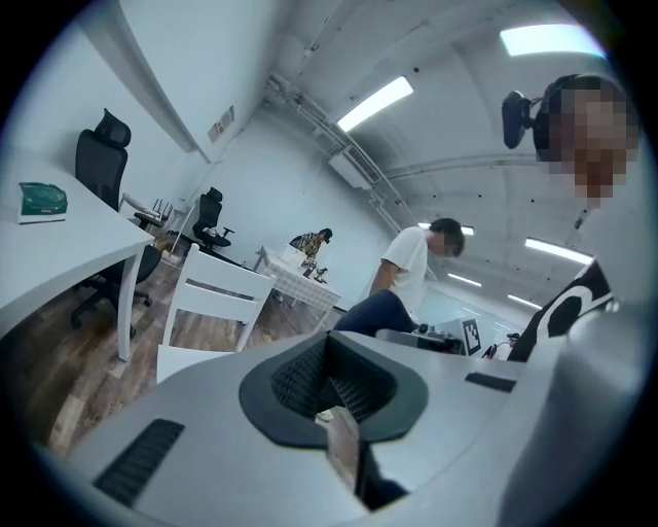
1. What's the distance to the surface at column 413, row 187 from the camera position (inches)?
126.9 in.
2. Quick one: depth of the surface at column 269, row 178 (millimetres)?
2654 mm.
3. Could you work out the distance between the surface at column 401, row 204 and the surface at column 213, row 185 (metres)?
3.665 m.
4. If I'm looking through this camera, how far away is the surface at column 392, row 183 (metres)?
3.483 m.
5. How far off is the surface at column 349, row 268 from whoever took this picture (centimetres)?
394.5 cm.
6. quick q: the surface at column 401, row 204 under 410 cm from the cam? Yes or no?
Yes.
